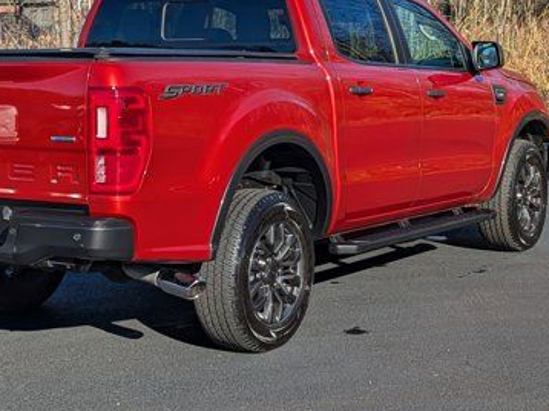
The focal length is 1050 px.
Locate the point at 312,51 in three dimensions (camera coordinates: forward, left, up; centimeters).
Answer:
(606, -22, 88)

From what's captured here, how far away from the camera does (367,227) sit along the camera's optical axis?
6605mm

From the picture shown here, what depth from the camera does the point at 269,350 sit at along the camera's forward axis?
5555 mm

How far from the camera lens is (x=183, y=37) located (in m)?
6.58

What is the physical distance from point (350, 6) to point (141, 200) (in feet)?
8.07

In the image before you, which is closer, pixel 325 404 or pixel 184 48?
pixel 325 404

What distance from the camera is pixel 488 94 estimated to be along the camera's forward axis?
7.59 m

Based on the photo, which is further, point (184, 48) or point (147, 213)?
point (184, 48)

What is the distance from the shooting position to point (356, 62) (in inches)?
251

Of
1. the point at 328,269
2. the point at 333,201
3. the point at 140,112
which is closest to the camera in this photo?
the point at 140,112

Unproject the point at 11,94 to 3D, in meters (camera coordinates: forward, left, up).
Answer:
(4.88, 1.24, 0.52)

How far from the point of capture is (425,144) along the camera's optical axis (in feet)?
22.5

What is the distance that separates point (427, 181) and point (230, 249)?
2.09 metres

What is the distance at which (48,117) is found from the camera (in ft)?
15.7

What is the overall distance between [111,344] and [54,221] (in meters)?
1.18

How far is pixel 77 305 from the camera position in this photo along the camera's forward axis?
6596 millimetres

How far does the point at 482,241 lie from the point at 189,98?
403 cm

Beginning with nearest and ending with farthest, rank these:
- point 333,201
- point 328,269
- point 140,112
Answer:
point 140,112, point 333,201, point 328,269

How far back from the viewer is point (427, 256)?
800 cm

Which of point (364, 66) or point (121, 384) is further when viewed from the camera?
point (364, 66)

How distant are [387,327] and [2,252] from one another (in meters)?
2.24

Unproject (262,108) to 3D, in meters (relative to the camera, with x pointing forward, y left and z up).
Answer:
(5.42, 0.06, 0.50)

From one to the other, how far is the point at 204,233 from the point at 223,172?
1.04ft
